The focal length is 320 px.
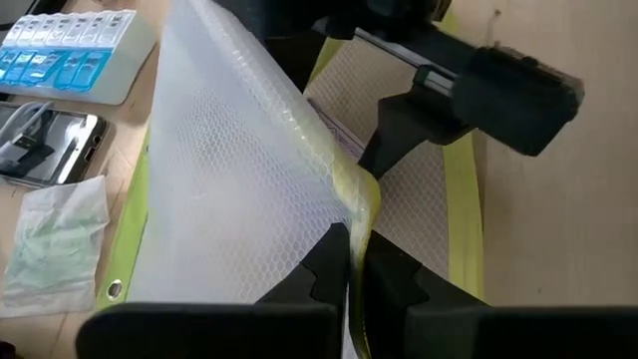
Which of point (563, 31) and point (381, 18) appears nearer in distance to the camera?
point (381, 18)

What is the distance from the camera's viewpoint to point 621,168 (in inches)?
6.44

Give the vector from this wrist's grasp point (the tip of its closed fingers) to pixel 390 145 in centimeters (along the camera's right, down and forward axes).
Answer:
(2.5, -3.8, 5.5)

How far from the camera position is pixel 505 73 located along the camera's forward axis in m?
0.105

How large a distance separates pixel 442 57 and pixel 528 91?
0.124 ft

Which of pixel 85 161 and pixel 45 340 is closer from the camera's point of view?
pixel 45 340

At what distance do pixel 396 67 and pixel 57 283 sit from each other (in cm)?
29.6

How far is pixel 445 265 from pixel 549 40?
15.9cm

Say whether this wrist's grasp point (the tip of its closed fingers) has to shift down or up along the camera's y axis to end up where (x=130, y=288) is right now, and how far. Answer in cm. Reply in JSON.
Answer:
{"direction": "down", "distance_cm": 5.4}

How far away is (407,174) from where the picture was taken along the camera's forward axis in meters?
0.191

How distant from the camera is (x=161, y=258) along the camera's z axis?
218 mm

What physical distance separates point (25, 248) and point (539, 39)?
0.416 meters

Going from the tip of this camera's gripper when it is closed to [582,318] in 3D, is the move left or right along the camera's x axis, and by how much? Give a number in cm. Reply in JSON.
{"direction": "right", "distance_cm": 1.9}

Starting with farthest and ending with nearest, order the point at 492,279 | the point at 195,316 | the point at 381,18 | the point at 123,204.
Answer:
the point at 123,204
the point at 492,279
the point at 381,18
the point at 195,316

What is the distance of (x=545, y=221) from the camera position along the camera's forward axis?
16.4 cm

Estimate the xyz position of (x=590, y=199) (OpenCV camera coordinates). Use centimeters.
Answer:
(13.7, 0.9, 16.2)

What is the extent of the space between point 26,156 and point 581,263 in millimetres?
412

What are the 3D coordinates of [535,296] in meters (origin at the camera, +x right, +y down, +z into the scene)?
(0.103, 0.055, 0.153)

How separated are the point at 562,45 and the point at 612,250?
0.127 m

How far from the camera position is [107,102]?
295 millimetres

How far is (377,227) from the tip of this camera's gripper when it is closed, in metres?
0.081

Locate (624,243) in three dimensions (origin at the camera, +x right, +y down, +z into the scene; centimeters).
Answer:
(14.4, 2.9, 15.1)

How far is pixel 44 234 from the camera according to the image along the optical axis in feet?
0.865

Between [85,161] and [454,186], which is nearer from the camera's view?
[454,186]

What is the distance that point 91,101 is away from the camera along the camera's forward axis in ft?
0.976

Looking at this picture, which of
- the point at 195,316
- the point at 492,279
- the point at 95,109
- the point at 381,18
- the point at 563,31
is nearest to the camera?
the point at 195,316

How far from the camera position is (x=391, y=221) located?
0.185 m
